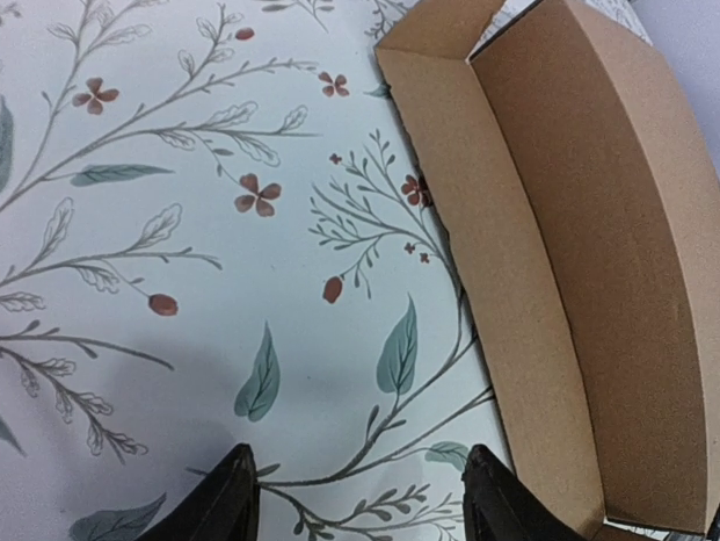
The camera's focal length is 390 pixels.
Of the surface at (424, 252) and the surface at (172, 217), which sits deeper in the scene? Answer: surface at (424, 252)
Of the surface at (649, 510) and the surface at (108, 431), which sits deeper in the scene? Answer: surface at (649, 510)
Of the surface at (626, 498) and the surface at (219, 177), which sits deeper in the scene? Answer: surface at (626, 498)
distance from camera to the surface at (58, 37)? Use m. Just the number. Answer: 0.090
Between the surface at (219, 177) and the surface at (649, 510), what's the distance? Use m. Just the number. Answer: 0.227
